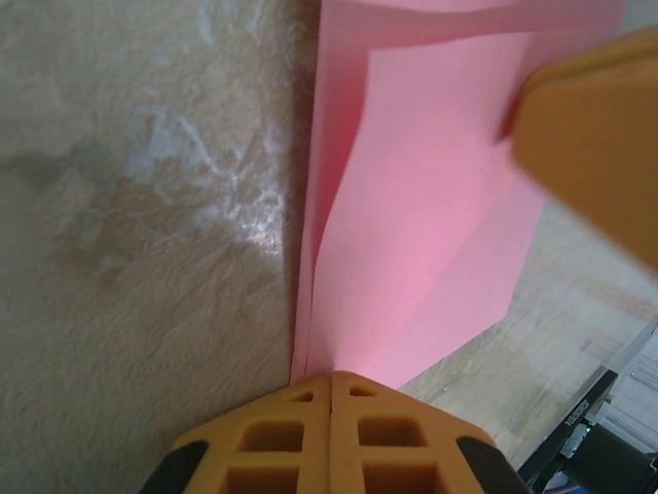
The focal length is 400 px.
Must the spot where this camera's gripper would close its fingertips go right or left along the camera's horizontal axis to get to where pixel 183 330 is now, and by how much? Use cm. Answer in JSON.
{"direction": "left", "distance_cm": 2.3}

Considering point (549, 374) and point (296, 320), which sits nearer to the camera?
point (296, 320)

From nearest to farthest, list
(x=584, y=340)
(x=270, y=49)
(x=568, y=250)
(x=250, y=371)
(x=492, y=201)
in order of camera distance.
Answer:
(x=270, y=49)
(x=250, y=371)
(x=492, y=201)
(x=568, y=250)
(x=584, y=340)

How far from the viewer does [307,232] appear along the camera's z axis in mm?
70

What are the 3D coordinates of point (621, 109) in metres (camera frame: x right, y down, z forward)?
(0.046, -0.021, 0.061)

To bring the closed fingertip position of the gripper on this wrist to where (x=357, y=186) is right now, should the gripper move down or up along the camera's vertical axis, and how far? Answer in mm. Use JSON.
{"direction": "up", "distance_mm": 45}

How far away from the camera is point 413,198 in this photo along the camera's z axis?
0.08m

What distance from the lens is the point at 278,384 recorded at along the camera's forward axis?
0.272 ft

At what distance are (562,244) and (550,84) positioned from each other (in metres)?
0.11

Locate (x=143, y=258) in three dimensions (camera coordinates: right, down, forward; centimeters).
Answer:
(-2.4, 0.2, 5.3)

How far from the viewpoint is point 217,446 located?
0.206 ft

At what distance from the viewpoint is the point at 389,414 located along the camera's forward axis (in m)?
0.07

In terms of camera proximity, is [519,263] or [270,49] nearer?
[270,49]

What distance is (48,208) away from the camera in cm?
4.4

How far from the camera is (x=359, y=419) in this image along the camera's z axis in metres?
0.07

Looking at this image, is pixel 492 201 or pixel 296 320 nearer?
pixel 296 320

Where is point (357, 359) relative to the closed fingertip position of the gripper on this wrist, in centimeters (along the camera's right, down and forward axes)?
(0.7, -0.7, 0.3)

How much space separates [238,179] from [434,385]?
11.0 centimetres

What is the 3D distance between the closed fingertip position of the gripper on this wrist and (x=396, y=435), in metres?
0.02

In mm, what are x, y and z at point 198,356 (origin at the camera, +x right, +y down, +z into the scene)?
(-21, 19, 66)

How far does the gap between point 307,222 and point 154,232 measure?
25 millimetres

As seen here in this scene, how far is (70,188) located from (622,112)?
3.05 inches

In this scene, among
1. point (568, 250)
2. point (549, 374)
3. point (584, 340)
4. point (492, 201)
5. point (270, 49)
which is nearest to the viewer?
point (270, 49)

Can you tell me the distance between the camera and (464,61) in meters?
0.07

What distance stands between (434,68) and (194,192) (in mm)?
47

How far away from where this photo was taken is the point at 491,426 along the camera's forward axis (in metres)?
0.21
